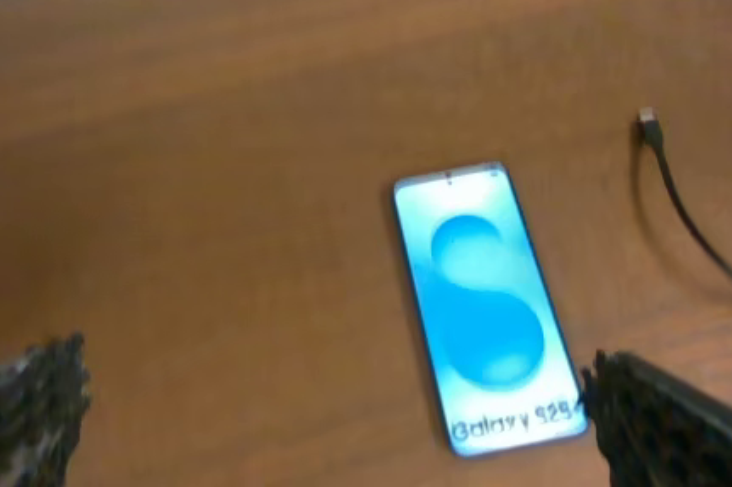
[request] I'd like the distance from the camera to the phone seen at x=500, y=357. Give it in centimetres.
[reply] Roughly 31 centimetres.
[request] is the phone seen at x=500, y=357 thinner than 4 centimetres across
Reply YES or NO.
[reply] NO
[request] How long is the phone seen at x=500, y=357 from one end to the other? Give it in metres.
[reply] 0.16 metres.
